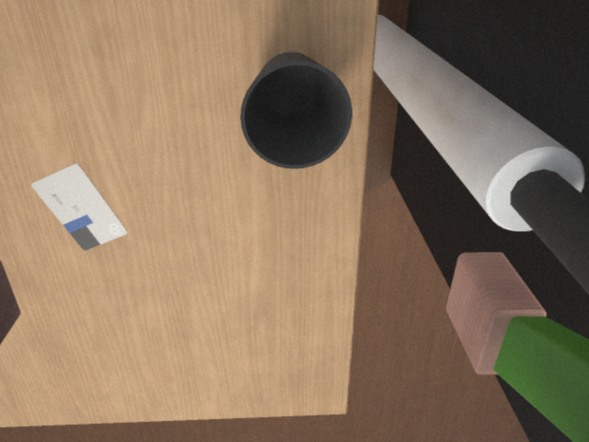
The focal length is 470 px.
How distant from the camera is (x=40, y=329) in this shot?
53.4cm

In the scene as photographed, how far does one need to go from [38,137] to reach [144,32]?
0.140 metres

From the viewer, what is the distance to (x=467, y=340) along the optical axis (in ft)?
0.342

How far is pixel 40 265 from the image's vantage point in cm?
48.7

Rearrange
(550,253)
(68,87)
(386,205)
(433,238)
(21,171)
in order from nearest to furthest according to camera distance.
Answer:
(68,87)
(21,171)
(550,253)
(433,238)
(386,205)

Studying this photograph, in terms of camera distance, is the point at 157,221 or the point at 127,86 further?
the point at 157,221

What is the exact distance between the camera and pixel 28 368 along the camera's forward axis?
56.7 cm

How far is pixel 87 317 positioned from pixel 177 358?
4.65 inches

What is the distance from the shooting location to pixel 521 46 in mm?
607

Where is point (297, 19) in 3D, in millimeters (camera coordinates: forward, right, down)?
(376, 2, -161)

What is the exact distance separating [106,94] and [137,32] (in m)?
0.061

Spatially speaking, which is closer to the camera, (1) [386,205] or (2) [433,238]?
(2) [433,238]

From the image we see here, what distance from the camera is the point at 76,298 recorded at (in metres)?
0.513

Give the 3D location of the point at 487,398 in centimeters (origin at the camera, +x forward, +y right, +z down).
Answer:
(181.5, 72.5, 66.9)

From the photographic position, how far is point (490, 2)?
0.682m

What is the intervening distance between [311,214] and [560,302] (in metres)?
0.309

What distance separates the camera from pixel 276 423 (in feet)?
6.012
